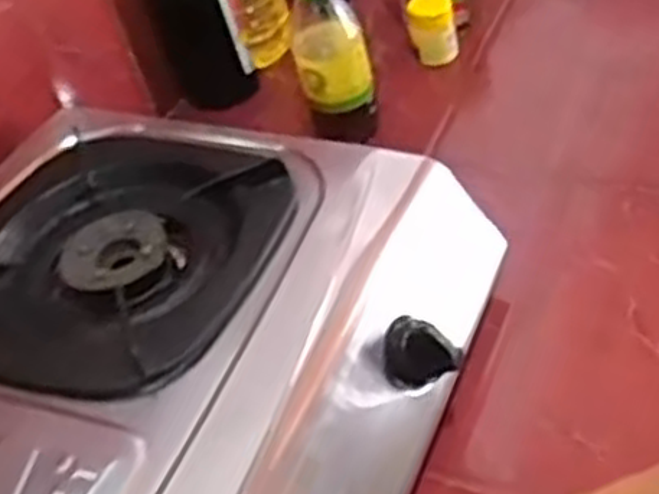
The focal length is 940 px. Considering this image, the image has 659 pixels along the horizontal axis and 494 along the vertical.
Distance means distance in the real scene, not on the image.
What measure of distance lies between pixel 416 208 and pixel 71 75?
0.410m

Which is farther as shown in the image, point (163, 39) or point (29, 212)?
point (163, 39)

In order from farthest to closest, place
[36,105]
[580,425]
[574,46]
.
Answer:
[574,46] > [36,105] > [580,425]

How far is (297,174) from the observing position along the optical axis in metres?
0.693

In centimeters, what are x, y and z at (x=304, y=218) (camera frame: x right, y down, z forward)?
(-1.6, -2.0, 66.0)

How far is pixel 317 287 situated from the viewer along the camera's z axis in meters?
0.638

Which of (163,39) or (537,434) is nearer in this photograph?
(537,434)

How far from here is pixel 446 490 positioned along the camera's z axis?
0.647 m

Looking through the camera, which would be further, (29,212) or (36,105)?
(36,105)

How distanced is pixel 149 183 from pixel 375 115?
0.909 ft

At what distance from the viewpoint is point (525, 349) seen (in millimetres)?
709

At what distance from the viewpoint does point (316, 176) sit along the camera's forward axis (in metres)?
0.687

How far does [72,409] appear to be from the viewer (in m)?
0.589

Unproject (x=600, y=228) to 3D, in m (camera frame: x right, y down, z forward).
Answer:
(0.230, -0.015, 0.784)

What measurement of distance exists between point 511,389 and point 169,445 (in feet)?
0.803

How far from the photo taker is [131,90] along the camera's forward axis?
955 millimetres

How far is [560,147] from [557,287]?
17.4 cm

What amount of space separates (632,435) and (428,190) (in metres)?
0.221

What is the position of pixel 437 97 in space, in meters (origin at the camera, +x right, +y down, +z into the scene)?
(0.112, -0.156, 0.971)

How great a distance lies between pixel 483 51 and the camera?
1.016 metres

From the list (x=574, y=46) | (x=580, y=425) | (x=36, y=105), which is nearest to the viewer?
(x=580, y=425)

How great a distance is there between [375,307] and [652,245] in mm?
262

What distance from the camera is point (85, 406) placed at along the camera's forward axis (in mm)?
590
